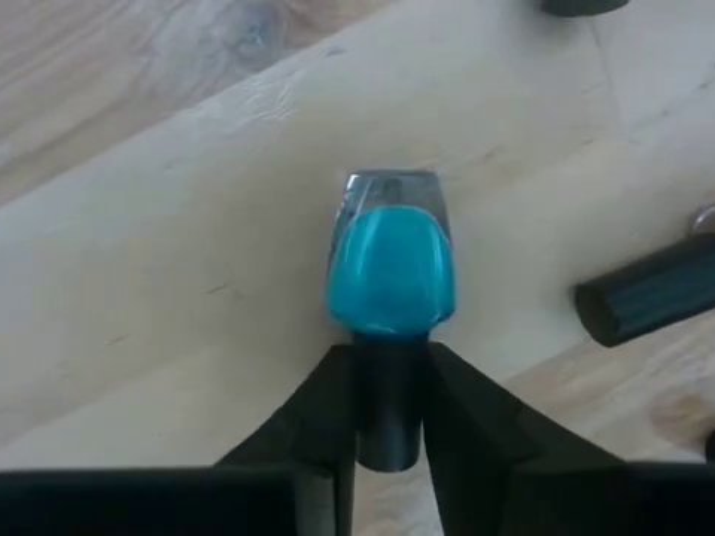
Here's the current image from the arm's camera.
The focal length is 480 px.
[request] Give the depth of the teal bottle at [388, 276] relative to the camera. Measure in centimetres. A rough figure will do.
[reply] The teal bottle at [388, 276] sits about 9 cm away.
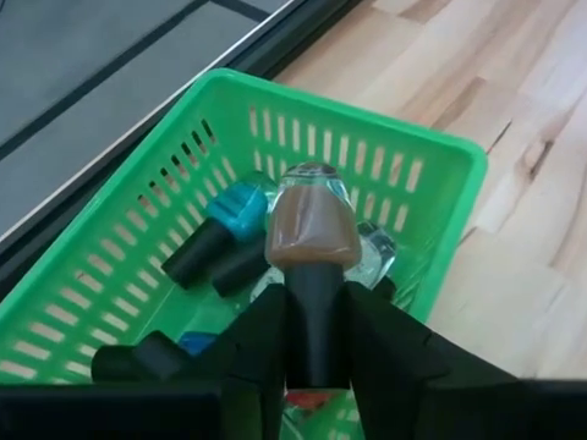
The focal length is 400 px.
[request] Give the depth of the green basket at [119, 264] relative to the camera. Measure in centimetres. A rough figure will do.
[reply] The green basket at [119, 264] sits about 16 cm away.
